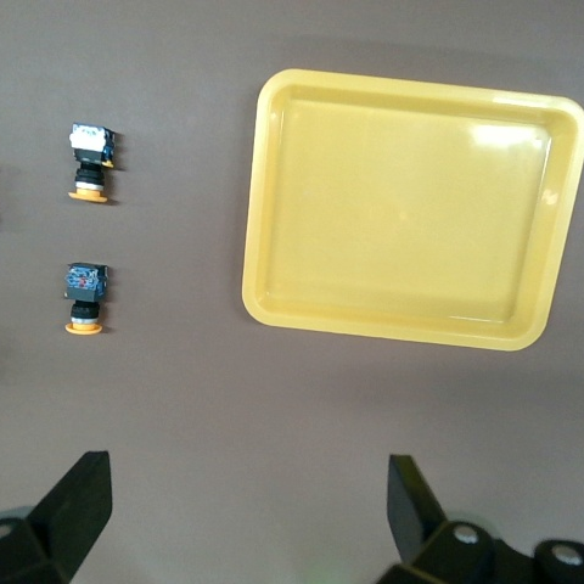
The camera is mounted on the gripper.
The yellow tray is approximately 332 mm in width.
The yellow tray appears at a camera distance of 512 mm.
